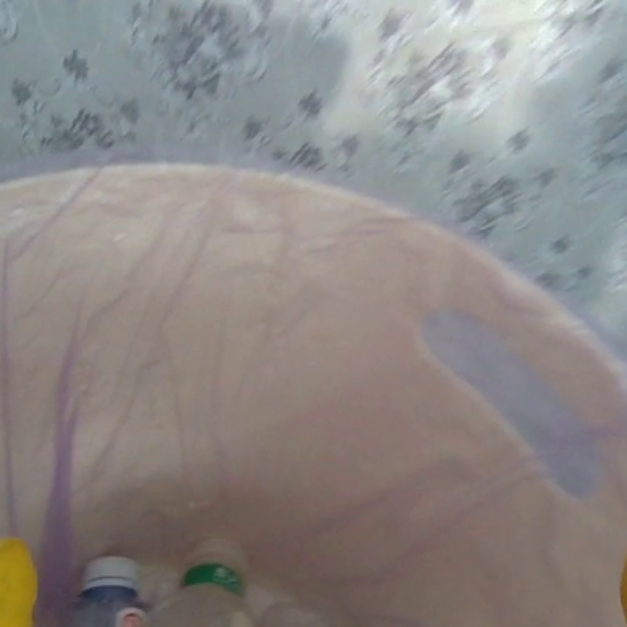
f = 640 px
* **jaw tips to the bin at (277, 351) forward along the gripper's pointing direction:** 7 inches
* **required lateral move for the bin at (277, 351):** left
